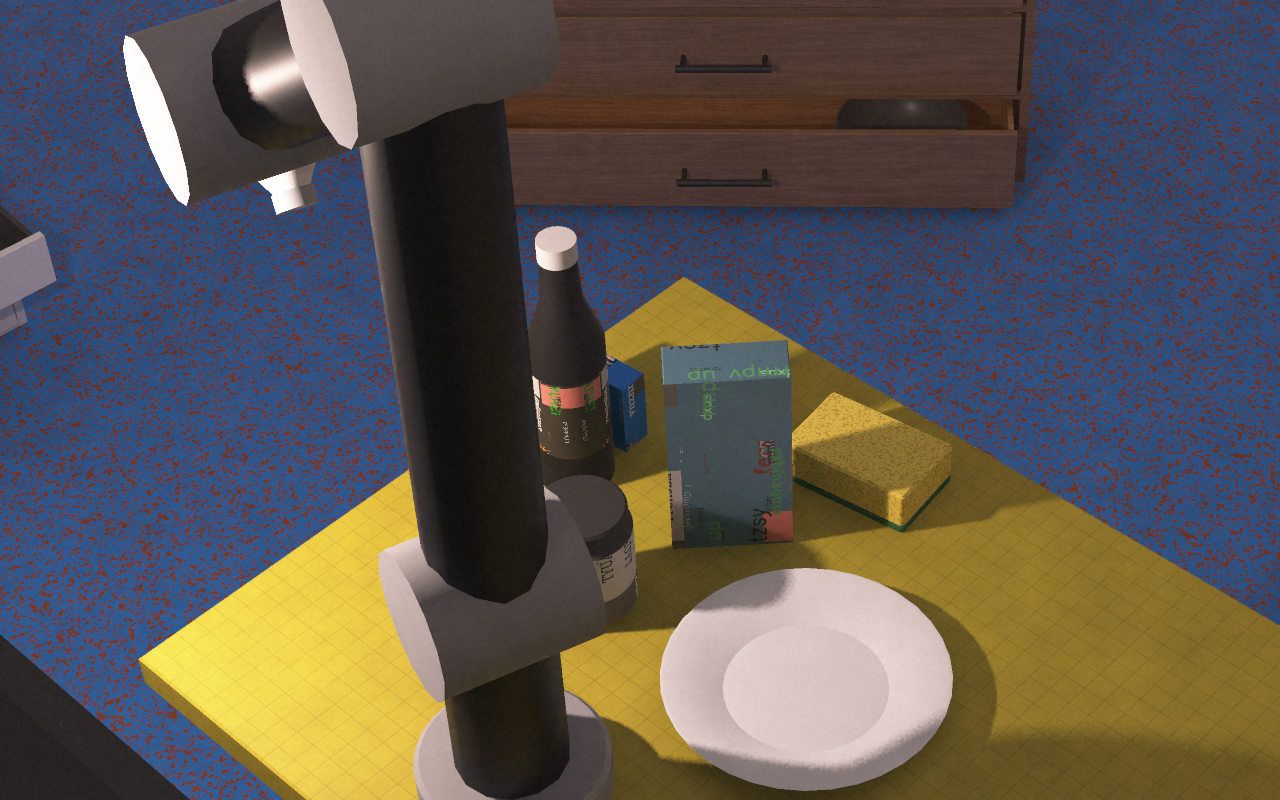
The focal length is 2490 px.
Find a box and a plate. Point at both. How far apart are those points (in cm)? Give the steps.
Box: pixel (729, 443), depth ≈ 180.4 cm
Plate: pixel (806, 679), depth ≈ 177.2 cm
Offset across the image ≈ 17.6 cm
Depth offset = 180.4 - 177.2 = 3.2 cm
Straight-line distance = √(offset across the image² + depth offset²) = √(17.6² + 3.2²) = 17.9 cm
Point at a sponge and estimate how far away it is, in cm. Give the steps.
Pixel: (869, 461)
Edges: (847, 507), (889, 417)
Size in pixels = √((889 - 847)² + (507 - 417)²) = 99 px
Actual size ≈ 7.9 cm
Depth = focal length · actual size / size in pixels = 2490 · 7.9 / 99 = 198.7 cm
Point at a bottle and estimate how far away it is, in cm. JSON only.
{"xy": [568, 367], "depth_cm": 183.4}
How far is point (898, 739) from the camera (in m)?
1.717
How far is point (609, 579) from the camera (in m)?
1.786
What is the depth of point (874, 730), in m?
1.733
